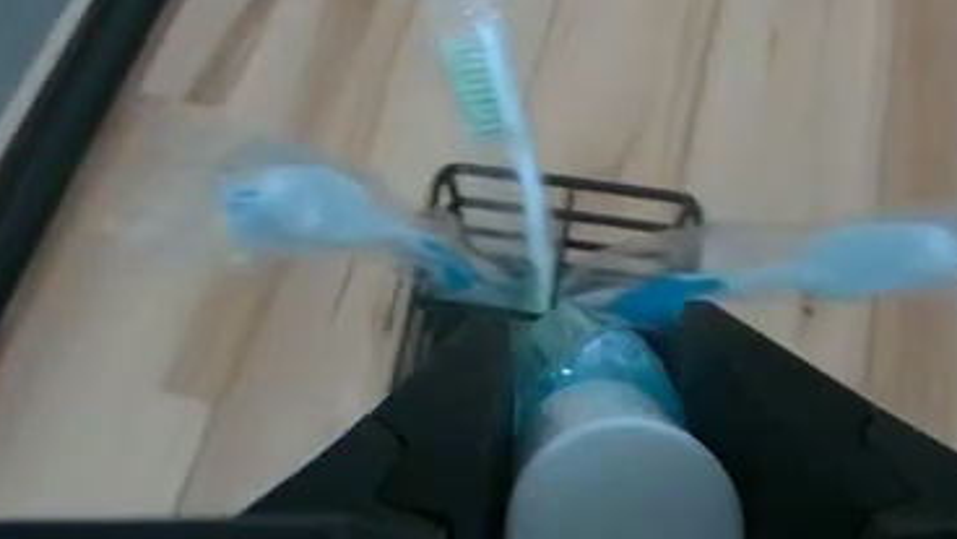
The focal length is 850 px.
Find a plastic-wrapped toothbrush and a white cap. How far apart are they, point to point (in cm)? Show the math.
Plastic-wrapped toothbrush: at (503, 110), depth ~ 21.7 cm
White cap: at (625, 514), depth ~ 7.7 cm
Offset in the image plane ~ 5.1 cm
Depth offset = 21.7 - 7.7 = 14.0 cm
Total distance = sqrt(offset in the image plane**2 + depth offset**2) = sqrt(5.1**2 + 14.0**2) = 14.9 cm
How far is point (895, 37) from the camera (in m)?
0.370
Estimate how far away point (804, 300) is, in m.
0.320
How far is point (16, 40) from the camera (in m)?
1.409
